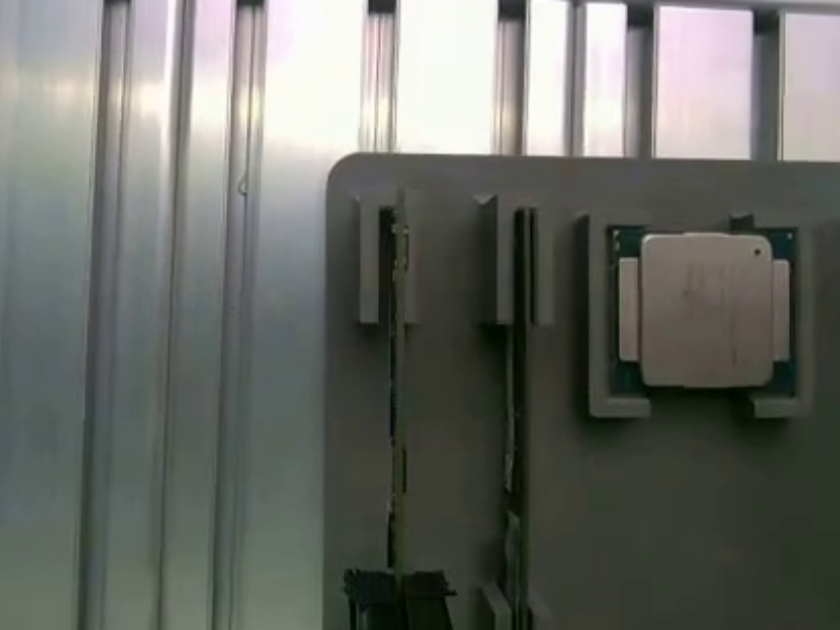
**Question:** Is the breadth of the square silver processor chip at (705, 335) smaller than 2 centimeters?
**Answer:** Nope.

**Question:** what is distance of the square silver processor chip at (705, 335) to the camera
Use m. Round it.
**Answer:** 0.22 meters.

